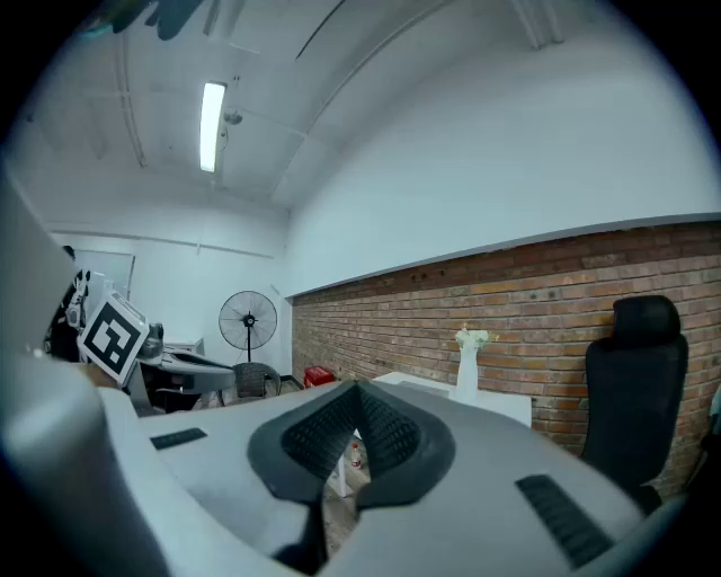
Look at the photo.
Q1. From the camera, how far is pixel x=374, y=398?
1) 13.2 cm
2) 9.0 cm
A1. 2

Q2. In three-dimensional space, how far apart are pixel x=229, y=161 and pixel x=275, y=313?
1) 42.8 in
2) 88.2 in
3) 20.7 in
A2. 2

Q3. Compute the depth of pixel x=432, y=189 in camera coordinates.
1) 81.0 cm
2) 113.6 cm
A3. 1

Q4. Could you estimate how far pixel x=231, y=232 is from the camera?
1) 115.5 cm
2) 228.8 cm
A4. 2

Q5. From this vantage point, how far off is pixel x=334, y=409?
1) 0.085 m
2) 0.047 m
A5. 1

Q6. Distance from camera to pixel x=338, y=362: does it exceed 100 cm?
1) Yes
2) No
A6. 1

